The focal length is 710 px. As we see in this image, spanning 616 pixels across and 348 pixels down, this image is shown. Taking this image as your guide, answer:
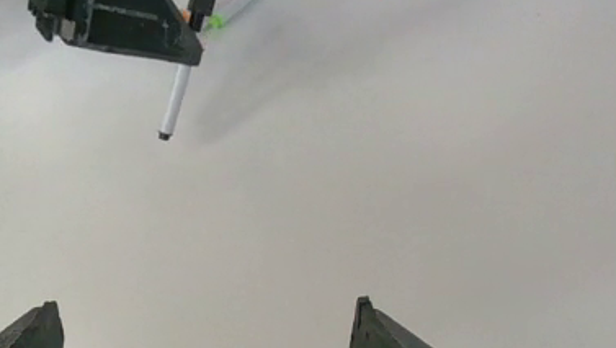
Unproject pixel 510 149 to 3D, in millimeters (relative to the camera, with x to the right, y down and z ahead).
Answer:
(118, -13, 440)

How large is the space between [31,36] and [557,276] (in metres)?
0.425

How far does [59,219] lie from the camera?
1.484 feet

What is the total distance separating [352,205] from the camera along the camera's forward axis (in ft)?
1.415

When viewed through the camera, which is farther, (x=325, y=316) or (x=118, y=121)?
(x=118, y=121)

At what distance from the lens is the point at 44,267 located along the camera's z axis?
0.433m

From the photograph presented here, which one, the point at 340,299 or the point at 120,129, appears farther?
the point at 120,129

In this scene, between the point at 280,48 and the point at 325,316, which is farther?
the point at 280,48

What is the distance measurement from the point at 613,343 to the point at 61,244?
32.3 cm

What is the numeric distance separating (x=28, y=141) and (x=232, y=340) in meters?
0.225

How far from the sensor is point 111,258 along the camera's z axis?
1.410ft

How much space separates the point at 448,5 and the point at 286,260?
21.8 centimetres

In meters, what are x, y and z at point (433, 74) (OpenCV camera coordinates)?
(0.079, -0.063, 0.479)

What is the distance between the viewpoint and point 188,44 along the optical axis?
16.90 inches

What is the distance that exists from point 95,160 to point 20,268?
9.0cm

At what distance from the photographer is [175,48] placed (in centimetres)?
42.5

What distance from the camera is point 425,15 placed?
1.671 feet

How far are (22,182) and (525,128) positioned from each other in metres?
0.331

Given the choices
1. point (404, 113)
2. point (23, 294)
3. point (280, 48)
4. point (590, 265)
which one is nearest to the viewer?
point (590, 265)

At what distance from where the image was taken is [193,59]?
0.434 m

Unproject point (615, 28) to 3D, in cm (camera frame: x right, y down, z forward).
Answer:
(19.0, -9.0, 48.1)

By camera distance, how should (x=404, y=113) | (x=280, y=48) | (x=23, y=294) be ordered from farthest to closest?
(x=280, y=48) > (x=404, y=113) > (x=23, y=294)

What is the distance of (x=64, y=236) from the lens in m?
0.445
